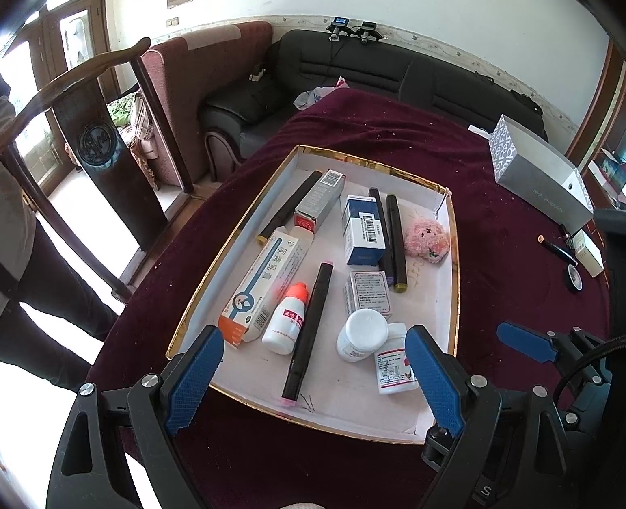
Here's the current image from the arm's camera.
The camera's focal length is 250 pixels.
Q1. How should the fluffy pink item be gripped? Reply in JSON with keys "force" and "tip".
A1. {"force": "gentle", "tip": "close the jaws slowly around its middle, as it is soft"}

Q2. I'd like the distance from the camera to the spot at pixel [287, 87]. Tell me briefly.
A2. The spot at pixel [287, 87] sits about 47.1 inches away.

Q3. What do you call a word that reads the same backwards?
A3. A palindrome

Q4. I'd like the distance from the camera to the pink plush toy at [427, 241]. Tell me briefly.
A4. The camera is 10.0 inches from the pink plush toy at [427, 241].

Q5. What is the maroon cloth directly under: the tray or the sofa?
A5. The tray

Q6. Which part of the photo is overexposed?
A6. The floor and doorway at left

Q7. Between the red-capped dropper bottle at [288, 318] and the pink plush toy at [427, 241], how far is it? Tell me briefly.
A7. Roughly 6.7 inches in a straight line.

